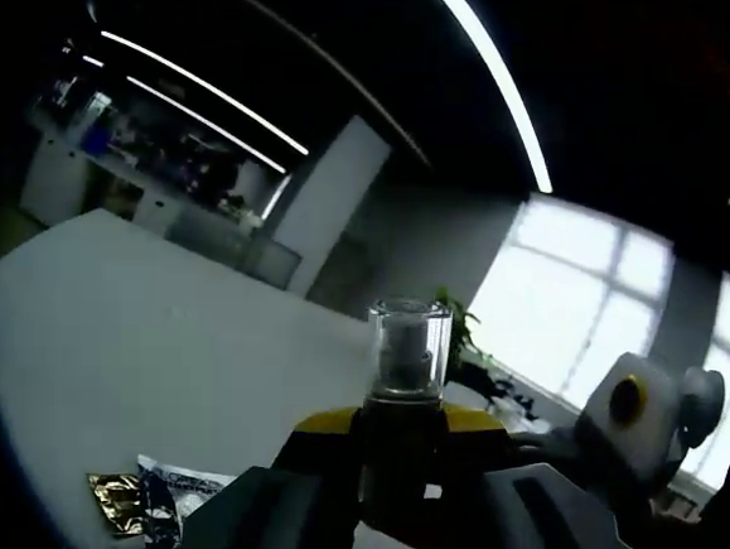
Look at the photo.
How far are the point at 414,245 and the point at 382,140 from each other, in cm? ~129.0 centimeters
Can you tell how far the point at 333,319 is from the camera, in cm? That's 124.6 centimeters.
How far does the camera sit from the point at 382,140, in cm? Close to 283.5 centimeters.
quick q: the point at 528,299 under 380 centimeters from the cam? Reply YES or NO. YES
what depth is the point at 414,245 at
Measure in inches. 115.7 inches or so.
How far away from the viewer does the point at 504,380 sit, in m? Maybe 1.330 meters.
